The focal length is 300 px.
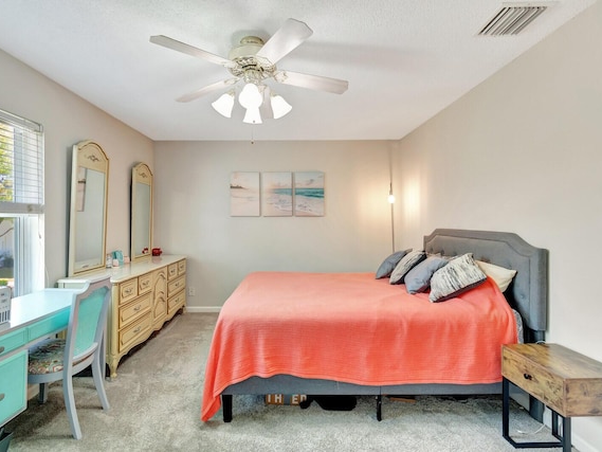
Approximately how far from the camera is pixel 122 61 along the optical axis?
2.14 m

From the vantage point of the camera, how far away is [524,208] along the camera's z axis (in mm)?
2184

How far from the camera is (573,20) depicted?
1785 mm

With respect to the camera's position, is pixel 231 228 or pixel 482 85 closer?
pixel 482 85

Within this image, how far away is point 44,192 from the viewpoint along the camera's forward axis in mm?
2333

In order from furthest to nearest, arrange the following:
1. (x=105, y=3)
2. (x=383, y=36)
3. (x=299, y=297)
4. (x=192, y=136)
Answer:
1. (x=192, y=136)
2. (x=299, y=297)
3. (x=383, y=36)
4. (x=105, y=3)

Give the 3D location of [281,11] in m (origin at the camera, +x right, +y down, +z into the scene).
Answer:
(-0.11, -1.18, 1.65)

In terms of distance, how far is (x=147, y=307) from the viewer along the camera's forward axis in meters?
3.05

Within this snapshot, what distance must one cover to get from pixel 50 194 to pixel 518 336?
363 centimetres

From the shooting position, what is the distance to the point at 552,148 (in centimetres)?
196

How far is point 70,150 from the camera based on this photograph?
2.61 m

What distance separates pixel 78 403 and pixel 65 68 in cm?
248

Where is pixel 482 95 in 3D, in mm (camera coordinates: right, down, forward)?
(1533, -1099, 2589)

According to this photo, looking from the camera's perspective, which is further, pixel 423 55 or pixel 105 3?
pixel 423 55

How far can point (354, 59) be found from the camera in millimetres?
2181

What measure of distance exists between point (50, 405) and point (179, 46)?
8.33ft

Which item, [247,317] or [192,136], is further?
[192,136]

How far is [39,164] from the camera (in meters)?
2.27

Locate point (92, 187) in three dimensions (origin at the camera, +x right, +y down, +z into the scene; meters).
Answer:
(-2.04, -0.37, 2.87)

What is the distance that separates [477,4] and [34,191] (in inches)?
125

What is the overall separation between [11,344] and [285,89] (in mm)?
2566

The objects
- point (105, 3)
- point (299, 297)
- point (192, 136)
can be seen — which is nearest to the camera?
point (105, 3)

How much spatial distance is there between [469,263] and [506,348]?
2.06ft
